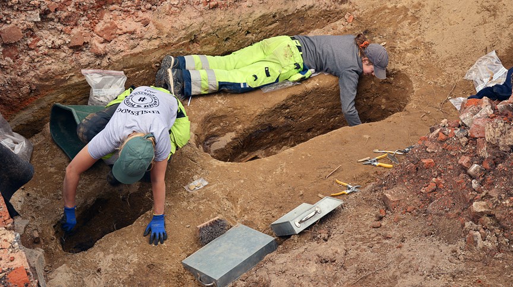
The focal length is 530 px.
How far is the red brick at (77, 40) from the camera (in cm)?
487.5
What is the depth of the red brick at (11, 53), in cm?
462.1
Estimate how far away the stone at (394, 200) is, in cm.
362.1
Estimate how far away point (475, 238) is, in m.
2.980
